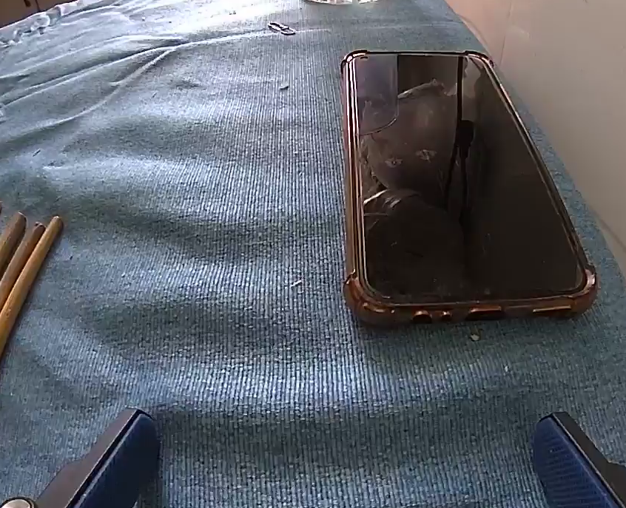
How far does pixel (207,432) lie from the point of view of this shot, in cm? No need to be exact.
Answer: 11 cm, roughly.
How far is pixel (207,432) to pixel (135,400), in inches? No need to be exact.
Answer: The distance is about 1 in.
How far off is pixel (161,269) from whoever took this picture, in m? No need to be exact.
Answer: Close to 0.15 m.
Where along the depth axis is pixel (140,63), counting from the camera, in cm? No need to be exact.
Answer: Somewhere near 25 cm.
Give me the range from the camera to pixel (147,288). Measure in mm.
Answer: About 144 mm from the camera.
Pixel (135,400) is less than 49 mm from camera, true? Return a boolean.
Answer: false
